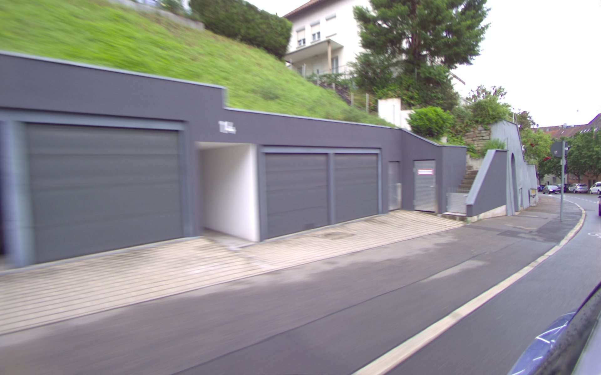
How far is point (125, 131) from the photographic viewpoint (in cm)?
596

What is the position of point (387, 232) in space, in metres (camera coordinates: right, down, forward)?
(2.49, 1.27, 8.47)

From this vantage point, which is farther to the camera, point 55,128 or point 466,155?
point 466,155

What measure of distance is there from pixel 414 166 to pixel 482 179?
93.3 inches

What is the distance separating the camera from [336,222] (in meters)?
10.1

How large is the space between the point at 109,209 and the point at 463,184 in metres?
12.1

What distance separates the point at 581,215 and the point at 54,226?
18.7m

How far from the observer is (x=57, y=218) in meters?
5.29

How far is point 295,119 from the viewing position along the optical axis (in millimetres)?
8693

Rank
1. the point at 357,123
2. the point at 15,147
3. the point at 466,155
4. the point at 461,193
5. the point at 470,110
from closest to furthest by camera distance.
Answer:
the point at 15,147 → the point at 357,123 → the point at 461,193 → the point at 466,155 → the point at 470,110

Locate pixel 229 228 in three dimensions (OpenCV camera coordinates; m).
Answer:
(-1.95, 1.25, 9.04)

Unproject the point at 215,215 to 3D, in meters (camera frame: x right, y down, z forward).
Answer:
(-2.52, 0.93, 9.62)

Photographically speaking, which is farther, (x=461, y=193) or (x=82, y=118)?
(x=461, y=193)

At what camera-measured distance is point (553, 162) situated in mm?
62730

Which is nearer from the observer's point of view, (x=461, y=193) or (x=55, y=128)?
(x=55, y=128)

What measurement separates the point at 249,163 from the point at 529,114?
2815cm

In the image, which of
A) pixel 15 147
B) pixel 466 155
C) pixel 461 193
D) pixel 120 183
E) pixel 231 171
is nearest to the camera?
pixel 15 147

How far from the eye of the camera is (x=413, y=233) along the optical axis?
8.32m

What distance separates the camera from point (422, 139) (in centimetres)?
1204

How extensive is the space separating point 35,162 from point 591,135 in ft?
233

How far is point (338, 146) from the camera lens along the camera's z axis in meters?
10.0

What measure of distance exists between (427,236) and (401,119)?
7.68 m

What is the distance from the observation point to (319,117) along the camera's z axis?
30.6 ft
